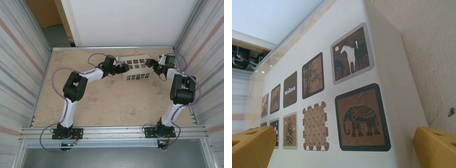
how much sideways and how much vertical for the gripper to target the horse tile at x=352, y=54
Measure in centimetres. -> Move 0.6 cm right and 4.6 cm up.
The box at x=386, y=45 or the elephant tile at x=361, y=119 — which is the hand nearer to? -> Looks like the elephant tile.
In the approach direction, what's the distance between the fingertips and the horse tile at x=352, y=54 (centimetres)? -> Close to 3.2 cm.
